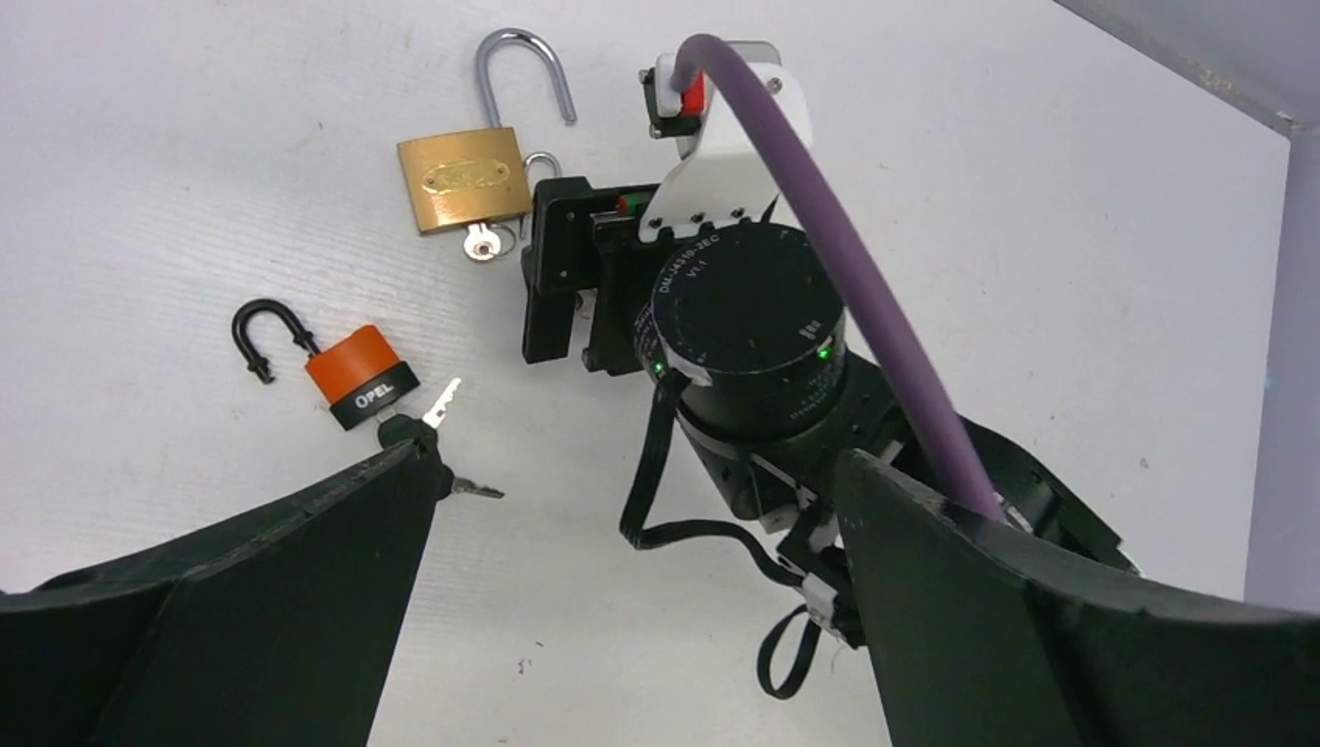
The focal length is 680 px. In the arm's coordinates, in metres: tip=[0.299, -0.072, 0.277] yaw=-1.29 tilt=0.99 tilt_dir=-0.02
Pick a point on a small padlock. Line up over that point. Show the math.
Small padlock: at (360, 374)
Going straight down, the gripper lands at: (466, 427)
Offset right in the picture ≈ -0.058 m
Offset up in the picture ≈ 0.028 m
Picture right, in the arm's axes = (cos(yaw), sin(yaw)) = (cos(-1.29), sin(-1.29)) = (0.277, -0.961)
Picture up, in the arm's axes = (-sin(yaw), cos(yaw)) = (0.961, 0.277)
Move = offset right · picture right + offset up · picture up = -0.058 · (0.277, -0.961) + 0.028 · (0.961, 0.277) = (0.011, 0.063) m
New position = tip + move = (0.299, -0.072) + (0.011, 0.063) = (0.310, -0.009) m
Distance to move = √(0.011² + 0.063²) = 0.064 m
Lined up before moving (within 0.02 m)? 0.064 ≥ 0.02, so no
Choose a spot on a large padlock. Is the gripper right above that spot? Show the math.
Large padlock: at (464, 170)
Going straight down, the gripper lands at: (466, 427)
Offset right in the picture ≈ -0.006 m
Offset up in the picture ≈ 0.145 m
Picture right, in the arm's axes = (cos(yaw), sin(yaw)) = (cos(-1.29), sin(-1.29)) = (0.277, -0.961)
Picture up, in the arm's axes = (-sin(yaw), cos(yaw)) = (0.961, 0.277)
Move = offset right · picture right + offset up · picture up = -0.006 · (0.277, -0.961) + 0.145 · (0.961, 0.277) = (0.138, 0.046) m
New position = tip + move = (0.299, -0.072) + (0.138, 0.046) = (0.437, -0.026) m
Distance to move = √(0.138² + 0.046²) = 0.145 m
Lined up (within 0.02 m)? 0.145 ≥ 0.02, so no
